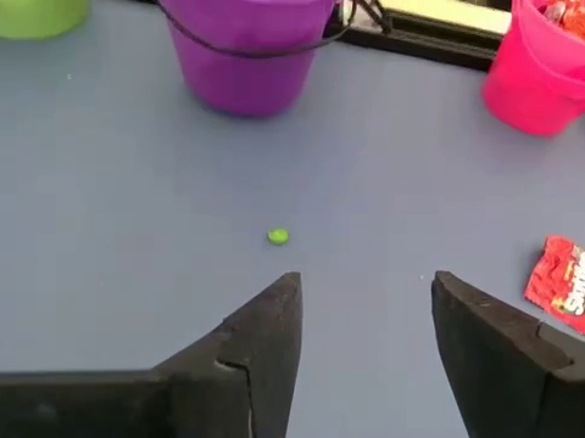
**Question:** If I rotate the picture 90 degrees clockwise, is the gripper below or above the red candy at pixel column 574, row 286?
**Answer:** Above.

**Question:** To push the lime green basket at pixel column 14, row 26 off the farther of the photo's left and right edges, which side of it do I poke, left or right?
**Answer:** Left.

